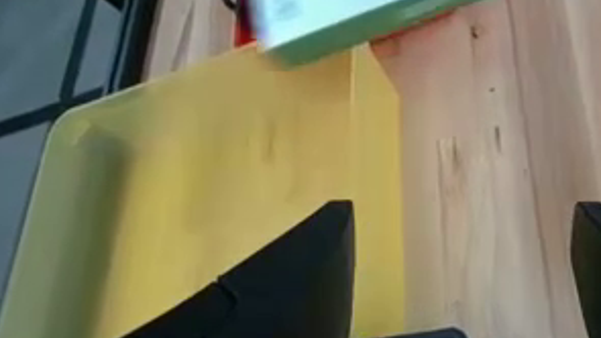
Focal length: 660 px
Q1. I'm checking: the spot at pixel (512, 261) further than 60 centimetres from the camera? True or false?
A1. False

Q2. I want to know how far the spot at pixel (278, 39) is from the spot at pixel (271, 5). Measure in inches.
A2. roughly 0.6 inches

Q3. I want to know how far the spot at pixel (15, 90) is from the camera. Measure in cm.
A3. The camera is 256.4 centimetres from the spot at pixel (15, 90).

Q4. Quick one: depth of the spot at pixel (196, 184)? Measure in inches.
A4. I'd say 19.4 inches.

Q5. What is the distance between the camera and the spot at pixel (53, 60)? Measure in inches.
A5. It's about 98.7 inches away.

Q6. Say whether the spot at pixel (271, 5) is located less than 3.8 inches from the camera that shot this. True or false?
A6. False

